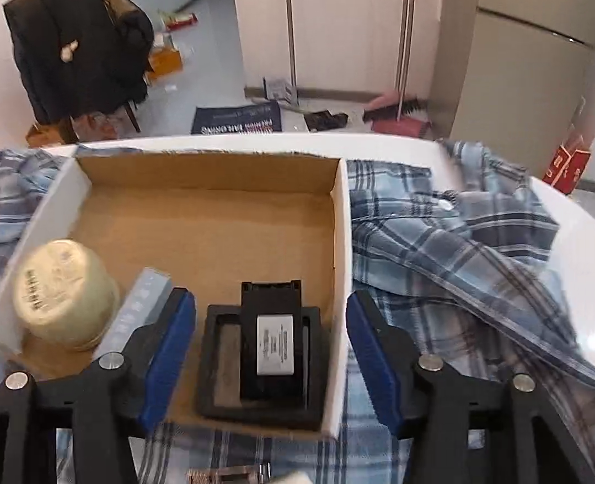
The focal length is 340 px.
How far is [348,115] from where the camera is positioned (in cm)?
150.8

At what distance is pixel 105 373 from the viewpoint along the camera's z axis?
0.221ft

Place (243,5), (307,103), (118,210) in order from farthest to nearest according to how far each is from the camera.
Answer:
1. (307,103)
2. (243,5)
3. (118,210)

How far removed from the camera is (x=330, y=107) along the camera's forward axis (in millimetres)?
1573

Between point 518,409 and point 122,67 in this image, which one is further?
point 122,67

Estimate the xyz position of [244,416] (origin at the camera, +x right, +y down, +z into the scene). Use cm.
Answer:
(-2.6, 9.4, 16.2)

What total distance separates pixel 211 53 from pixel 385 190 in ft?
7.65

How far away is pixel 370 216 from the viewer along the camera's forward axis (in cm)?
25.0

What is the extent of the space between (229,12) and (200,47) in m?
0.87

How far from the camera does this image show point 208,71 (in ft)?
6.25

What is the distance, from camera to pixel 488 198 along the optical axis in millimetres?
240

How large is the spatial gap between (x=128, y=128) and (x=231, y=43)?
114.1 centimetres

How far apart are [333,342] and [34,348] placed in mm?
221

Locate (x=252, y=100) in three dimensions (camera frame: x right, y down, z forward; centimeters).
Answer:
(-23.2, -74.6, 166.8)

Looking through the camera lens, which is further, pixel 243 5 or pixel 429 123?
pixel 429 123

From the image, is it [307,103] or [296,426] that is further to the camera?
[307,103]

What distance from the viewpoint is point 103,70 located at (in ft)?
3.52

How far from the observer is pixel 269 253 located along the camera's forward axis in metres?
0.24

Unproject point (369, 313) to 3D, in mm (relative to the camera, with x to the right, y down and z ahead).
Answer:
(22, 22, 103)

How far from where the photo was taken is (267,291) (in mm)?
186

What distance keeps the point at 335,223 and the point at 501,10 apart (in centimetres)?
104.1

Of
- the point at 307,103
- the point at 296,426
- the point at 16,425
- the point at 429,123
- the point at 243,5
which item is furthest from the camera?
the point at 307,103

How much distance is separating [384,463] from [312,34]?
158.8 centimetres
